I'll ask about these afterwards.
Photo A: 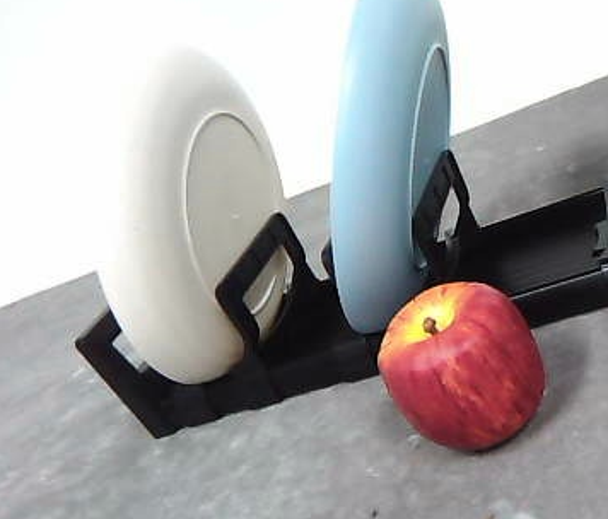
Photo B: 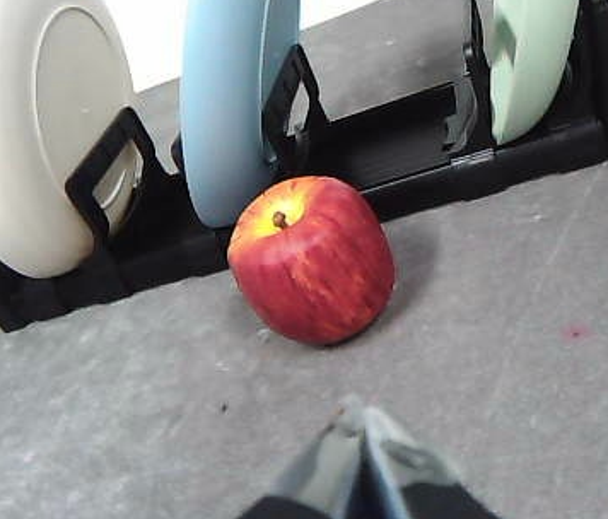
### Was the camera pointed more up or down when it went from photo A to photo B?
Down.

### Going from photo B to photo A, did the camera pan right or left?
Left.

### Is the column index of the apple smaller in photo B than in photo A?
Yes.

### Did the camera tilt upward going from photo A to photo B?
No.

